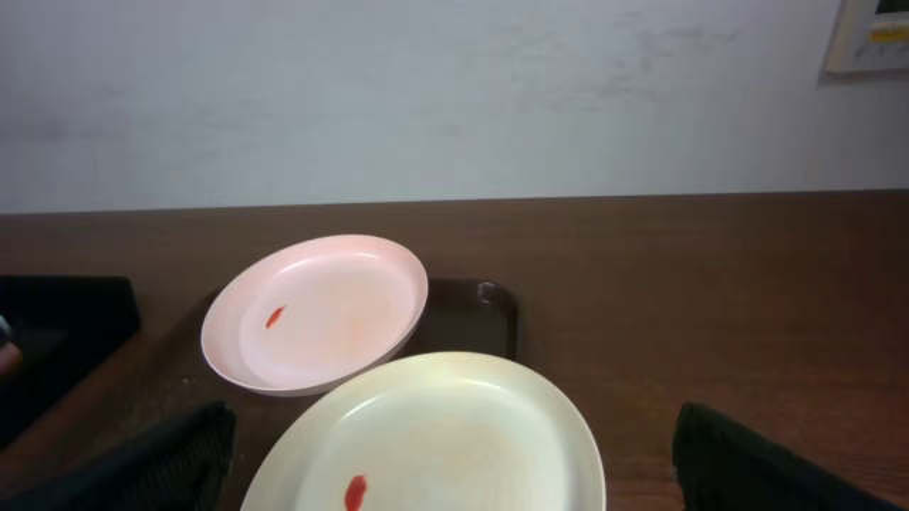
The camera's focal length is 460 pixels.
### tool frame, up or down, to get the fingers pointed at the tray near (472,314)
Down

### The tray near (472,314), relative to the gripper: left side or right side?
Right

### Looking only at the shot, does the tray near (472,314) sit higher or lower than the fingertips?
Higher

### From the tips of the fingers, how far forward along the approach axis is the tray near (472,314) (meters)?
About 0.276 meters

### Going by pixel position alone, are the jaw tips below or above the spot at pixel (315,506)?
Above

